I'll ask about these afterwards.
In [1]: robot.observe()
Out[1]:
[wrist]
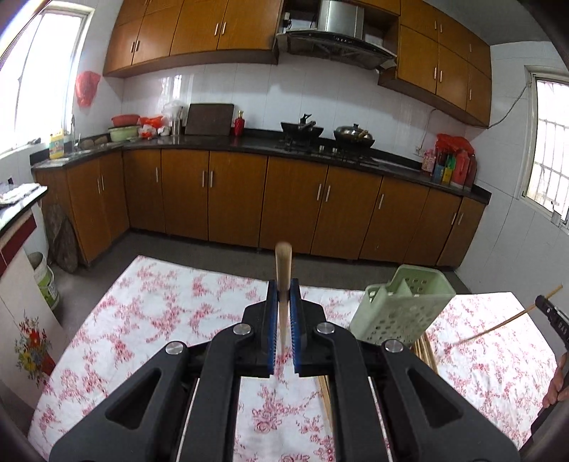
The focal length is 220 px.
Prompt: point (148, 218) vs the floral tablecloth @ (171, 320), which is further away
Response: point (148, 218)

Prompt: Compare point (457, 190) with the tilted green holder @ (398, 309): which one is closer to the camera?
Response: the tilted green holder @ (398, 309)

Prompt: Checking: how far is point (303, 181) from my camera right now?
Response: 1.34 m

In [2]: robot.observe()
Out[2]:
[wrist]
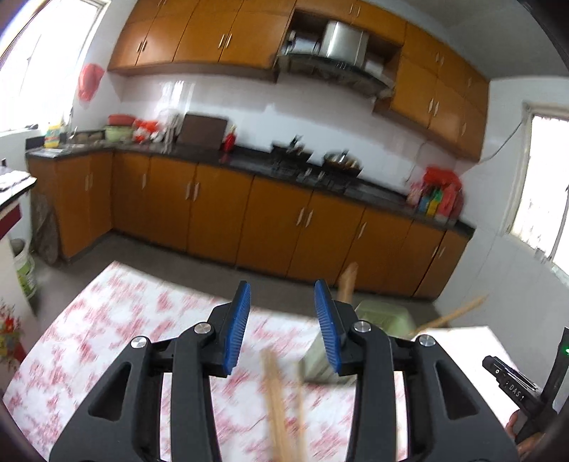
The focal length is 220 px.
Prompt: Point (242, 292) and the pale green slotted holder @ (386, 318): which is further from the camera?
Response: the pale green slotted holder @ (386, 318)

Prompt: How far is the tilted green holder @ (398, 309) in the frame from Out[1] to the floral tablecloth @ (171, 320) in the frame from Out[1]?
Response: 0.34 m

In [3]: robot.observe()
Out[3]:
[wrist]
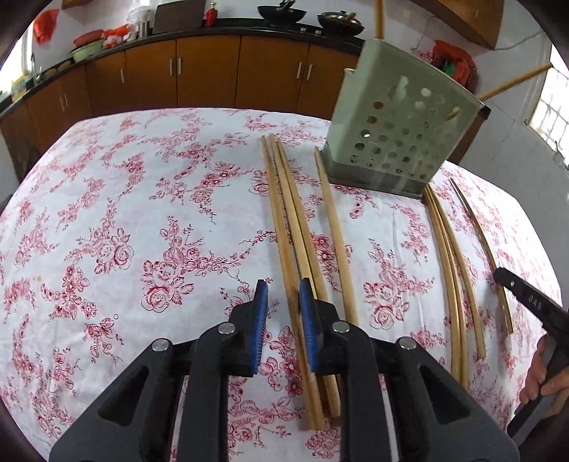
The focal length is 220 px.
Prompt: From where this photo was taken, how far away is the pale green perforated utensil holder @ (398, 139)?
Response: 0.16 m

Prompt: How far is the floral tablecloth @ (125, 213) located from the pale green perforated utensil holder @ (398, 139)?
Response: 0.24 m

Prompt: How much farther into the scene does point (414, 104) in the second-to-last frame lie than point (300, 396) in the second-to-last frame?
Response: 0.99 m

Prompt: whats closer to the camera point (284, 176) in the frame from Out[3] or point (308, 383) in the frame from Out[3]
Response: point (308, 383) in the frame from Out[3]

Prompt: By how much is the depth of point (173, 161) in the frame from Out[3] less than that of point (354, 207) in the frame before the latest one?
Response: 1.18 m

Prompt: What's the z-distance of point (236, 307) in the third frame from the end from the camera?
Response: 0.35 m

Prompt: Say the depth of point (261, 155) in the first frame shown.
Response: 1.27 m

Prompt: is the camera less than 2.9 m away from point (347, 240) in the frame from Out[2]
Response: yes

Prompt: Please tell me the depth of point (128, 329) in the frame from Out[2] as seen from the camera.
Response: 0.27 m

